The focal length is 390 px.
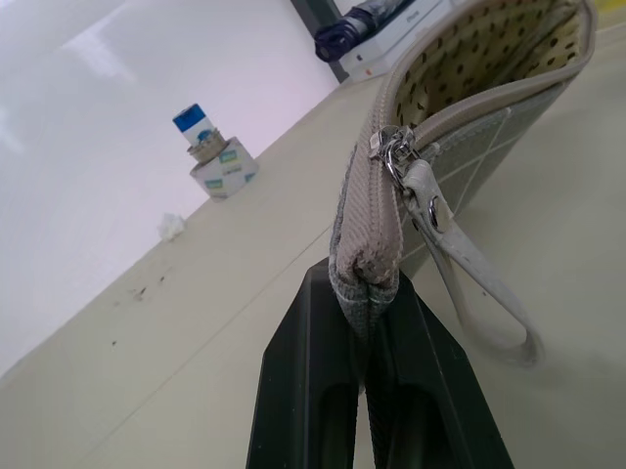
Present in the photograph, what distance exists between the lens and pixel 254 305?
0.953ft

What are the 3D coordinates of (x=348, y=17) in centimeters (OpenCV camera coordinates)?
(5.2, -32.4, 56.6)

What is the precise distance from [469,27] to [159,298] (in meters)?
0.40

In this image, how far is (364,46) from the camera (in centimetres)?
55.7

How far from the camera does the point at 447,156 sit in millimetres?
105

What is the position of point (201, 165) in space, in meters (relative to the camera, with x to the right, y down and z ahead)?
(-0.162, -0.103, 0.562)

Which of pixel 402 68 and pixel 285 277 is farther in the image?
pixel 285 277

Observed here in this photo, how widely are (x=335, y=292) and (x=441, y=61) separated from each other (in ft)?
0.33

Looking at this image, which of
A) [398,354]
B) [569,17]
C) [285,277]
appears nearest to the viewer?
[398,354]

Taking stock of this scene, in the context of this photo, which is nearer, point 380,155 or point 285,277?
point 380,155

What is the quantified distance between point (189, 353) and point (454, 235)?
0.26 m

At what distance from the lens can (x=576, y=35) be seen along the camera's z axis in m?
0.14

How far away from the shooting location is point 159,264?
1.717 feet

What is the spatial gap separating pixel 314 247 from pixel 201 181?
0.33 m

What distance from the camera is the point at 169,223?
0.58 meters

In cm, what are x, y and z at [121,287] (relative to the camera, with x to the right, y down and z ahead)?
(-27.5, 7.5, 55.0)

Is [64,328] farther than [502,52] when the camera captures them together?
Yes

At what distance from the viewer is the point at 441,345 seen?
6.4 cm

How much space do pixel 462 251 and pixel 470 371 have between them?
0.123ft

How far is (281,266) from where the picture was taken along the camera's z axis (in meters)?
0.32

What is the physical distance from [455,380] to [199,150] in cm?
54.2

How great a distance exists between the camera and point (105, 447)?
260mm

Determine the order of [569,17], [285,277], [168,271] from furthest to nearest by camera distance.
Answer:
[168,271] → [285,277] → [569,17]
